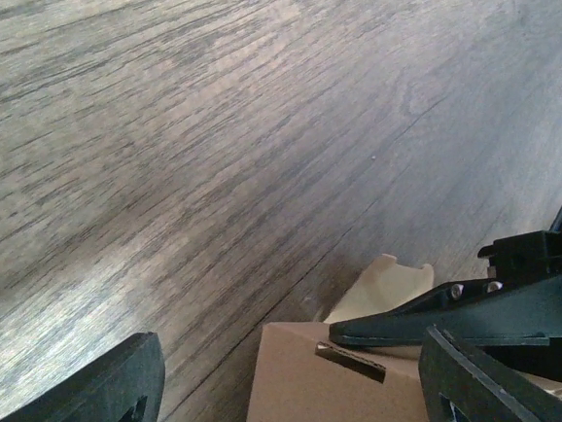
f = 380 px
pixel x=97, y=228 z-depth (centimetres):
13.7
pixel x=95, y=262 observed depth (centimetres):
13.7
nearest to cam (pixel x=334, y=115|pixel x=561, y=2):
pixel x=334, y=115
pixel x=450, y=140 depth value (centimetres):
27.1
